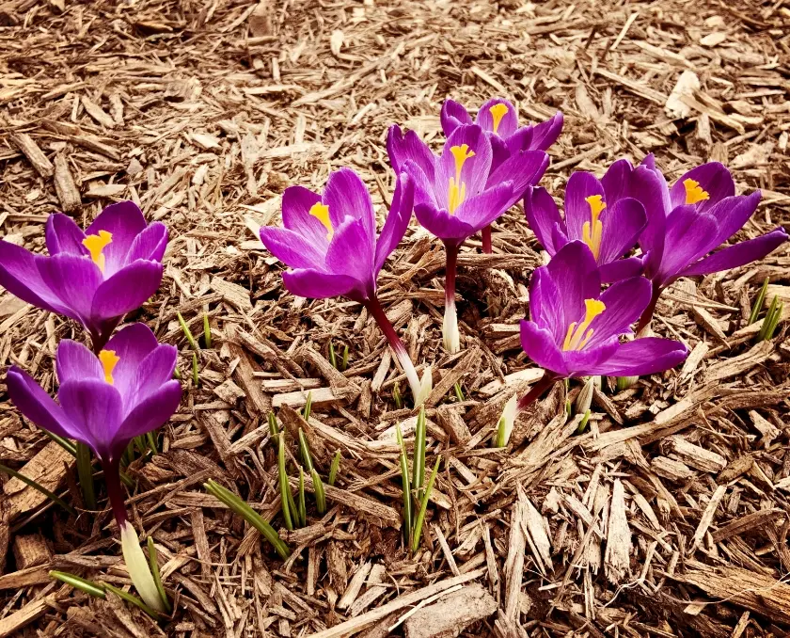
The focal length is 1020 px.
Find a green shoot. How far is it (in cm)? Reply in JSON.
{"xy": [405, 487], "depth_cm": 33.7}
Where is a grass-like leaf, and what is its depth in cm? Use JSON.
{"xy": [248, 517], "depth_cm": 32.5}
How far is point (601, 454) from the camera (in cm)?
38.3
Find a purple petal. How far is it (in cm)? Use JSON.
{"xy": [395, 220], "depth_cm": 33.8}
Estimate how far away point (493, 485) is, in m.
0.369
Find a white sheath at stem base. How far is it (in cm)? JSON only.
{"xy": [139, 567], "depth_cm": 31.8}
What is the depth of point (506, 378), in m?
0.397
